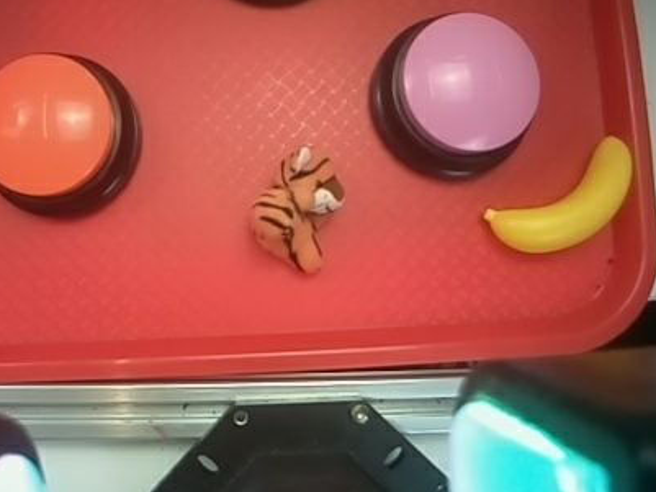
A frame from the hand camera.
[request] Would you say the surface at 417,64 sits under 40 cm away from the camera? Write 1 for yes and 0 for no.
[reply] 1
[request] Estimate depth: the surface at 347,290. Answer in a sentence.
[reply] The scene depth at the surface at 347,290 is 29.1 cm.
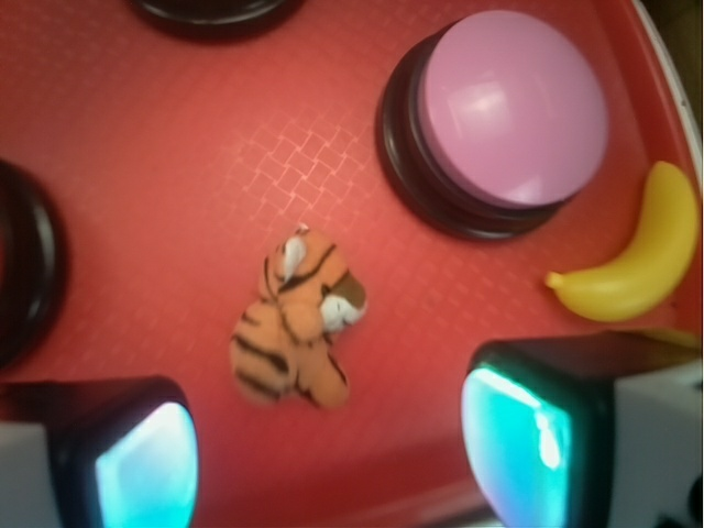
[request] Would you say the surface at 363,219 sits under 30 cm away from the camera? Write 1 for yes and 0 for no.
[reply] 1
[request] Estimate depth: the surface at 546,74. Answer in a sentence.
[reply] The scene depth at the surface at 546,74 is 11.7 cm.
